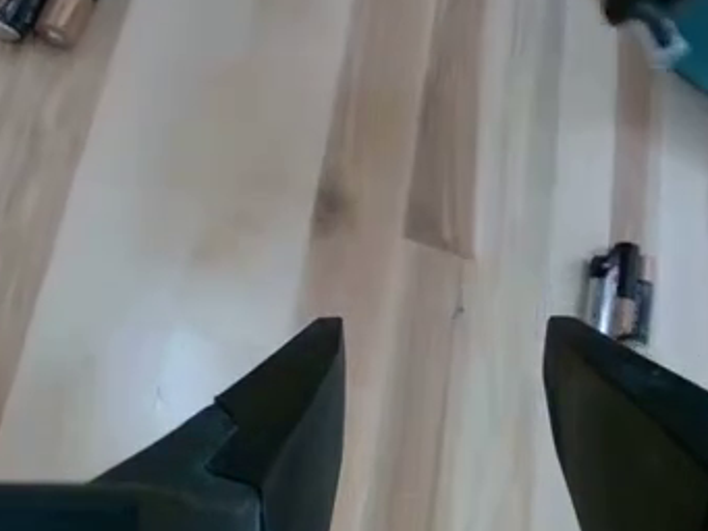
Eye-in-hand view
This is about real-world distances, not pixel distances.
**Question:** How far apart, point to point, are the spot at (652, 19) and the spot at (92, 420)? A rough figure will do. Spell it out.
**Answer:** Two hundred fifty-nine millimetres.

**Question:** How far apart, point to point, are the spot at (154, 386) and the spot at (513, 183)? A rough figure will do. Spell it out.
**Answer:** One hundred ninety-four millimetres.

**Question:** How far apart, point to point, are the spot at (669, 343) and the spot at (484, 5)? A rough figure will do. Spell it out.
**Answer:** Two hundred eleven millimetres.

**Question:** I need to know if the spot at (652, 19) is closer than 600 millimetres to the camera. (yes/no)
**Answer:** Yes.

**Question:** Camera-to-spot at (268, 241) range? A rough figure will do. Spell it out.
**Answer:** Two hundred fifty-six millimetres.

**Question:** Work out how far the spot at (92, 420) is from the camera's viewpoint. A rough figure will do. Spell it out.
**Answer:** Two hundred sixteen millimetres.

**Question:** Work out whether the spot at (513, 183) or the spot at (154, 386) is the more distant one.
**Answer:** The spot at (513, 183).

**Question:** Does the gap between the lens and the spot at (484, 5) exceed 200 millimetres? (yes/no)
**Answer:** Yes.

